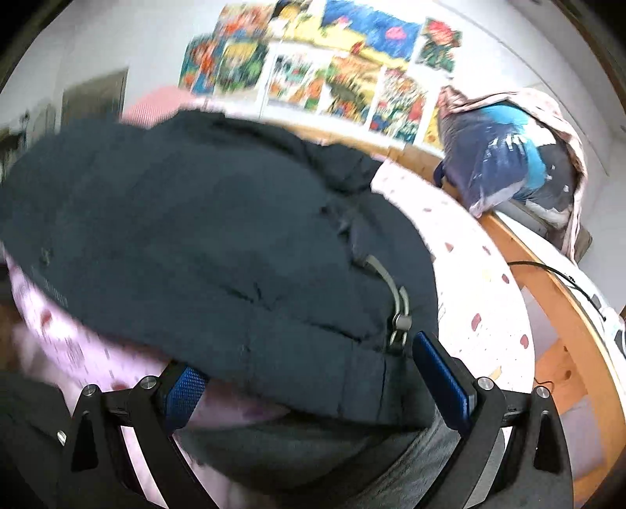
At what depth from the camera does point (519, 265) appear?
0.341m

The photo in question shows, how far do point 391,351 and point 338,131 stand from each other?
1.206 m

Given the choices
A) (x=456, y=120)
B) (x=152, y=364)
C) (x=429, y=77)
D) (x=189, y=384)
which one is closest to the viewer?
(x=189, y=384)

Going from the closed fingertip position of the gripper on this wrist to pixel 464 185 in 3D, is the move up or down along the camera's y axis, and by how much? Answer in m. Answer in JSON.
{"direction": "up", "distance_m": 0.217}

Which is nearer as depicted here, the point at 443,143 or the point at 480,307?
the point at 480,307

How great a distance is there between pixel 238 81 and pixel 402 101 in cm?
83.9

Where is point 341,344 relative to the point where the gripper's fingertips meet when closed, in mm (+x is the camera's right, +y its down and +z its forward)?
(12, 2, -18)

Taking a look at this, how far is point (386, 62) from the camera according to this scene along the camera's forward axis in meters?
0.845

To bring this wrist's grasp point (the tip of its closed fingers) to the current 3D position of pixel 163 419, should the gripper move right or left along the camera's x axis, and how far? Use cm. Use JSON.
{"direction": "left", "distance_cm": 4.8}

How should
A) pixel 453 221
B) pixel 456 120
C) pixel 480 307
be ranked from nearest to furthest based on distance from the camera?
pixel 480 307
pixel 453 221
pixel 456 120

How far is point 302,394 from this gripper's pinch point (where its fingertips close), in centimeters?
4.2

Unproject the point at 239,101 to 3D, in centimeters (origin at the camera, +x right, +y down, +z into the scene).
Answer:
(-38.6, -83.4, 99.5)

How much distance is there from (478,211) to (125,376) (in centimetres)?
60.1

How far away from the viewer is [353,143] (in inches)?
42.11

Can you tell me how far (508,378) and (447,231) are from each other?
19.0 cm

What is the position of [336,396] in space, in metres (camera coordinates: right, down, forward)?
(0.009, 0.059, 0.096)

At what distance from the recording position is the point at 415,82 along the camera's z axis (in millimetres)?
891

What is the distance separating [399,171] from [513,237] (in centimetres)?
34.4

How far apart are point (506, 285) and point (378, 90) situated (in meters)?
1.152

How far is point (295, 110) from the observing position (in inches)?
40.52

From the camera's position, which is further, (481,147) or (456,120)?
(456,120)

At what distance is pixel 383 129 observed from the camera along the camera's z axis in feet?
3.493

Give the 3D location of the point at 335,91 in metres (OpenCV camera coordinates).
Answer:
(0.100, -0.844, 0.965)

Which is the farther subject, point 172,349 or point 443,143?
point 443,143

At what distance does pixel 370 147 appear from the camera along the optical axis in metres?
1.077

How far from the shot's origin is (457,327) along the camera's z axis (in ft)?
0.582

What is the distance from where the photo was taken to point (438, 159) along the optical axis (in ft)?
2.456
